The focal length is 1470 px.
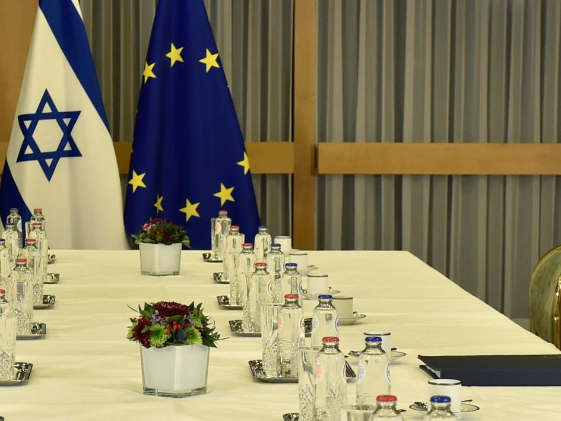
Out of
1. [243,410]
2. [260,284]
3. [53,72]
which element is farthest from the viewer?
[53,72]

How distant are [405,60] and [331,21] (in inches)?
16.9

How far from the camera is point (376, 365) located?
2.57 metres

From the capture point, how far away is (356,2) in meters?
7.52

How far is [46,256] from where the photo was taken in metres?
4.96

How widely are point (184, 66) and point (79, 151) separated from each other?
0.65 metres

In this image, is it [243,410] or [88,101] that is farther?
[88,101]

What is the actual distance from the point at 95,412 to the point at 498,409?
2.58ft

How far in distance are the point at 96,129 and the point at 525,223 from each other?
2.31 metres

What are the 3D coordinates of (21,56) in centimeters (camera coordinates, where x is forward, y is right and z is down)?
(734, -131, -78)

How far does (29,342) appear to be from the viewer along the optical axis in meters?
3.57

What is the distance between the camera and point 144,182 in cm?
706

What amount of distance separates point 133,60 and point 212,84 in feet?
2.01

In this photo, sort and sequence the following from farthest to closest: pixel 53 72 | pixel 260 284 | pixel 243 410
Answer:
pixel 53 72
pixel 260 284
pixel 243 410

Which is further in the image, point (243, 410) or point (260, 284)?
point (260, 284)

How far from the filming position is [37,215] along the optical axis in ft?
16.9

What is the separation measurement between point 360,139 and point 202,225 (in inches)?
40.9

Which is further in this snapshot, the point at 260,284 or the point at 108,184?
the point at 108,184

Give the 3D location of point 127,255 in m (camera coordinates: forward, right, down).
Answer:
(5.36, -0.56, 0.17)

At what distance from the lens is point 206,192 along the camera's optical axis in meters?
7.02

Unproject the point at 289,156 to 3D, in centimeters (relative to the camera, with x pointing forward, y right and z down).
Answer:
(752, 4, -28)

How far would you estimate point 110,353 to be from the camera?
3433 mm

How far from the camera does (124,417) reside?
276 cm
